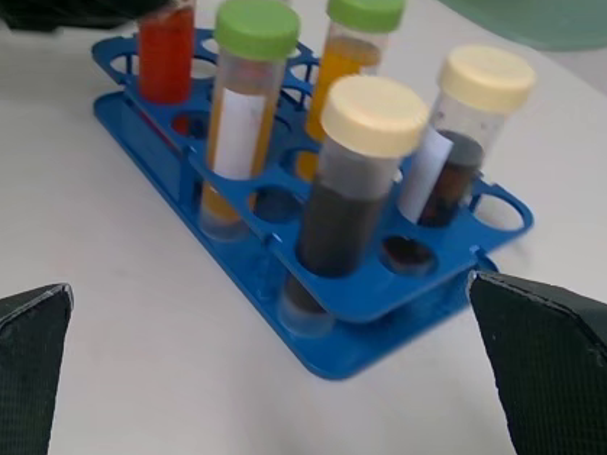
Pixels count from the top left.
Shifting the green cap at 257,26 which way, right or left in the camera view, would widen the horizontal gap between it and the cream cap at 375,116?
Left.

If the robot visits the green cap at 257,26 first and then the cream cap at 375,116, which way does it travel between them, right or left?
Right.

